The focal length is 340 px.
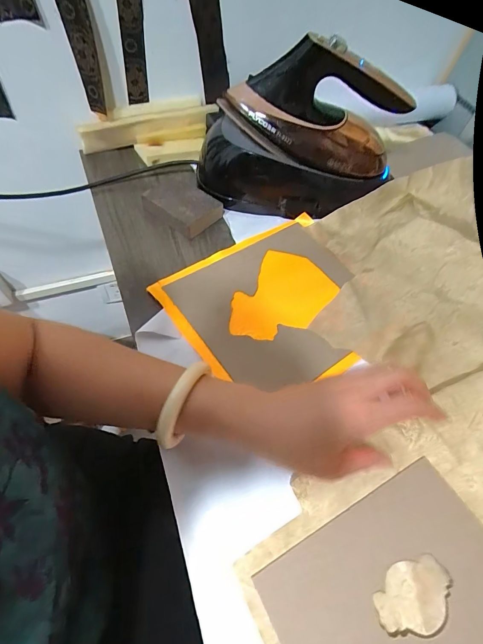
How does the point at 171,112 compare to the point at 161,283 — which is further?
the point at 171,112

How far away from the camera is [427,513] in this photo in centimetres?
31.4

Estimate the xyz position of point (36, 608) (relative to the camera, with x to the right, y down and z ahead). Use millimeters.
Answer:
(-109, 152, 181)

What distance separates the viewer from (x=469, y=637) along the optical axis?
26.1 centimetres

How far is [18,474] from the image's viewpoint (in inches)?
7.47

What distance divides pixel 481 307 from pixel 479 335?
0.03 meters

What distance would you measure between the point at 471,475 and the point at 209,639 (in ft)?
0.90

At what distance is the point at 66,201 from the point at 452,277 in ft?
2.02

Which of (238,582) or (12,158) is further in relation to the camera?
(12,158)

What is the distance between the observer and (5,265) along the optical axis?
704mm

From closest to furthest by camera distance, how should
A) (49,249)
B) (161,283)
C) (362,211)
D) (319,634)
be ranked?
(319,634)
(161,283)
(362,211)
(49,249)

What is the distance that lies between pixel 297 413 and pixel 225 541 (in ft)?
0.43

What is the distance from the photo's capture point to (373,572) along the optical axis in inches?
11.26

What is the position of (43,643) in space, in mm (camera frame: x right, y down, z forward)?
(-106, 172, 182)

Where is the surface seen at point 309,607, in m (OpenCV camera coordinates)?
(0.054, 0.227, 0.270)

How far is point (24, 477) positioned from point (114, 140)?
19.96 inches

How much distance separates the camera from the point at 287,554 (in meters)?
0.29

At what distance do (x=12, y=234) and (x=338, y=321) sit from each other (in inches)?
24.38

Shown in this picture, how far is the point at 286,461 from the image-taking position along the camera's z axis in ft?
0.86

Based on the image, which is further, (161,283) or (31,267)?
(31,267)

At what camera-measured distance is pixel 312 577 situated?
282mm

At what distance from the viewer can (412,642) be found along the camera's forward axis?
25.9 centimetres

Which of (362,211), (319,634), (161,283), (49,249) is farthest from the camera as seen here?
(49,249)
